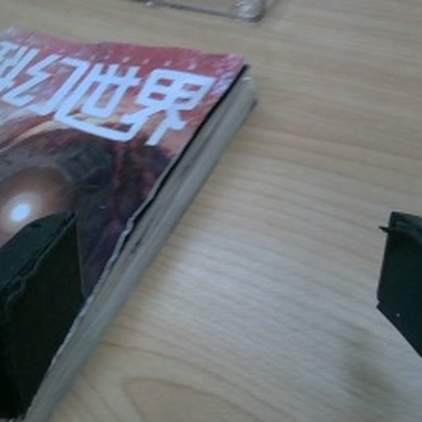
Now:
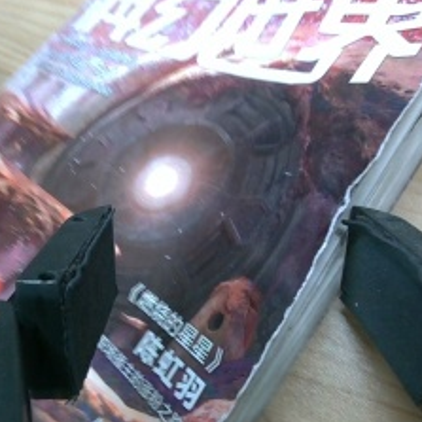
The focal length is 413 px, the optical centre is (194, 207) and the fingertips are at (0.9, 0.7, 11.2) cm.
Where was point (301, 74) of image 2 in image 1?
[121, 134]
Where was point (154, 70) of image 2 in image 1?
[21, 123]
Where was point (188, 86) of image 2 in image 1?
[46, 136]
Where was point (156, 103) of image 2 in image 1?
[20, 150]
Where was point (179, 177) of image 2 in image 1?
[32, 208]
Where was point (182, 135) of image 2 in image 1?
[38, 176]
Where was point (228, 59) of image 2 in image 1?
[75, 117]
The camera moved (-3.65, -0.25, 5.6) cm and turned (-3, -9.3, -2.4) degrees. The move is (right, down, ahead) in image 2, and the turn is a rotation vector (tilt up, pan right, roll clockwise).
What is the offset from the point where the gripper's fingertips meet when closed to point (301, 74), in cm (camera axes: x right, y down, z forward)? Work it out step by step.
Match in image 1: (121, 134)
Lens distortion: small
Corrected for the turn = (121, 134) rotated by (3, 9.3, 2.4) degrees = (192, 111)
Parallax in x = 192 - 301 = -109 px
Pixels from centre = 192 - 194 = -2 px
Depth = (focal length * move right - pixels from centre * move ahead) / parallax = (413 * (-3.65) - (-2) * 5.6) / (-109) = (-1507.45 - (-11.2)) / (-109) = -1496.25 / (-109) = 13.7 cm
Right of the camera = (x - centre x) * depth / focal length = (301 - 194) * 13.7 / 413 = 3.5 cm
Down from the camera = (y - centre y) * depth / focal length = (74 - 207) * 13.7 / 413 = -4.4 cm
From the fingertips = (right, down, depth) - fingertips = (3.5, -4.4, 13.7) - (0.9, 0.7, 11.2) = (2.6, -5.1, 2.5) cm
Between the fingers? no
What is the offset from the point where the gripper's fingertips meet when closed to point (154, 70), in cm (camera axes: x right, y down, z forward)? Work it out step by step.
Match in image 1: (21, 123)
Lens distortion: small
Corrected for the turn = (21, 123) rotated by (3, 9.3, 2.4) degrees = (98, 100)
Parallax in x = 98 - 154 = -56 px
Pixels from centre = 98 - 194 = -96 px
Depth = (focal length * move right - pixels from centre * move ahead) / parallax = (413 * (-3.65) - (-96) * 5.6) / (-56) = (-1507.45 - (-537.6)) / (-56) = -969.85 / (-56) = 17.3 cm
Right of the camera = (x - centre x) * depth / focal length = (154 - 194) * 17.3 / 413 = -1.7 cm
Down from the camera = (y - centre y) * depth / focal length = (70 - 207) * 17.3 / 413 = -5.7 cm
From the fingertips = (right, down, depth) - fingertips = (-1.7, -5.7, 17.3) - (0.9, 0.7, 11.2) = (-2.6, -6.4, 6.1) cm
Between the fingers? no
